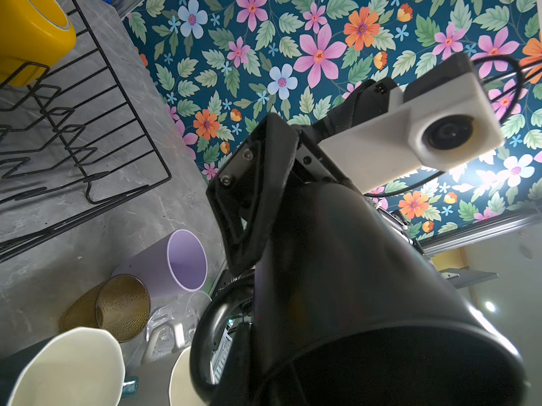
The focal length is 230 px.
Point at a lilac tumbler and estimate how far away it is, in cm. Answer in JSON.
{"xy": [168, 265], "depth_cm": 29.4}
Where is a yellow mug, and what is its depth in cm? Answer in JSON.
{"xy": [3, 34], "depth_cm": 24.3}
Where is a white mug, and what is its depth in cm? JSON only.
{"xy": [164, 388], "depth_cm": 26.0}
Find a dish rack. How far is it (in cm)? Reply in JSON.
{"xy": [60, 151], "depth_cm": 34.7}
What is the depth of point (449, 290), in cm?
6.6
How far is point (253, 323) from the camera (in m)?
0.086
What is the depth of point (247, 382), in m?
0.069
